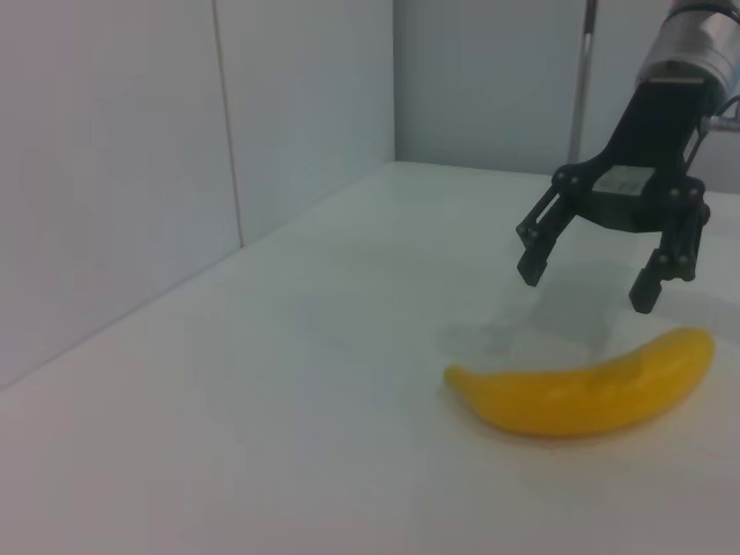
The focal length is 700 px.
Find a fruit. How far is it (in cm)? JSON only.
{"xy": [591, 389], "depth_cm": 40.6}
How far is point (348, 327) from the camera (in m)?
0.542
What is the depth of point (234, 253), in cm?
68.6
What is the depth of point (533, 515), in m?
0.356
